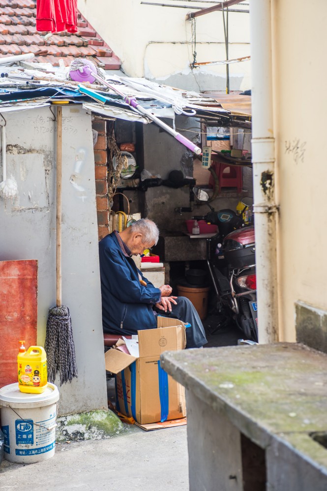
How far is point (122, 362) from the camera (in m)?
9.891
